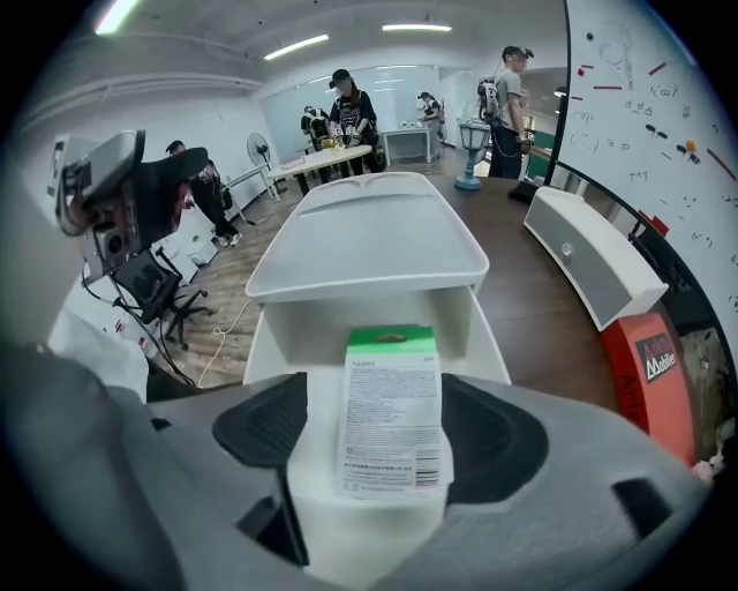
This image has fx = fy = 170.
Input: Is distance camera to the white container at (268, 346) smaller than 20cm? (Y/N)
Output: Y
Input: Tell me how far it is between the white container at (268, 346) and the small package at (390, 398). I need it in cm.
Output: ~10.3cm
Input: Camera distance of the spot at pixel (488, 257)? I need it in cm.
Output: ~22.9cm
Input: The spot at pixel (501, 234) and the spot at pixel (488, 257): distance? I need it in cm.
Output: ~8.2cm
